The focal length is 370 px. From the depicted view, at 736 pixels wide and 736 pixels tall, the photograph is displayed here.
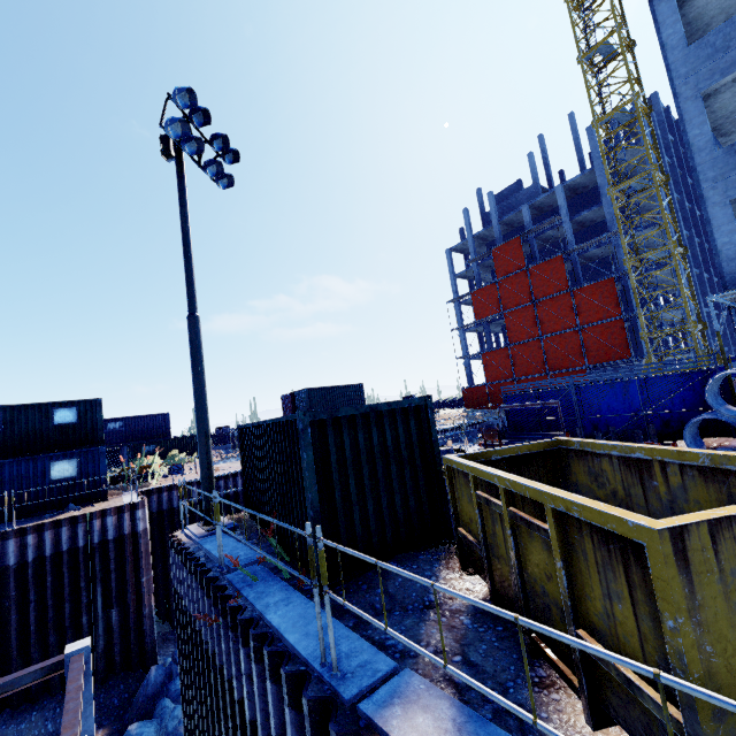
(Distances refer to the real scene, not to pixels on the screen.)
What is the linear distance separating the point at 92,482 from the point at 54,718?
8427 mm

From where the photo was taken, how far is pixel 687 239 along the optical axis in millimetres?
37719

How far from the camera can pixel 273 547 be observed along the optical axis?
25.0ft

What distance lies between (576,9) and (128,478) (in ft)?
146

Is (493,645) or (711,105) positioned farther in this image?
(711,105)

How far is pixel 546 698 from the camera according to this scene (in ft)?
9.78

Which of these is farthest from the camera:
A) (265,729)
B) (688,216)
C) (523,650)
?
(688,216)

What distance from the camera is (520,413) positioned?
16.2 meters

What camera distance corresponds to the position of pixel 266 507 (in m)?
7.96

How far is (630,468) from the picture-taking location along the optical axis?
13.9 feet

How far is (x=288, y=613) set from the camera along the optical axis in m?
4.84

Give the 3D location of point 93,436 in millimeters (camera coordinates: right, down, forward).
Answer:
(-14569, 3634, 19547)

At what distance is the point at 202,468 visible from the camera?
9.61m

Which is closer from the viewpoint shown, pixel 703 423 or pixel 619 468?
pixel 619 468

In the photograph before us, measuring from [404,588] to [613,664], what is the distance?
2992 millimetres

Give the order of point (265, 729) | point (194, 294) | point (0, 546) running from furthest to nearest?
point (0, 546) > point (194, 294) > point (265, 729)

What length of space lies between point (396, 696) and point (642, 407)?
12132 mm

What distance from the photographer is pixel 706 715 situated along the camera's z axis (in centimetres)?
178

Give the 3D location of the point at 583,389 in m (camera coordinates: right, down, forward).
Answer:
(7.73, 0.76, 13.19)

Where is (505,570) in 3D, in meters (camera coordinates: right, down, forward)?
(1.46, 2.16, 3.92)

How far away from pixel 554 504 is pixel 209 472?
29.6ft

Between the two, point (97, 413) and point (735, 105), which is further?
point (97, 413)

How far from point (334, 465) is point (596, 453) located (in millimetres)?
3581
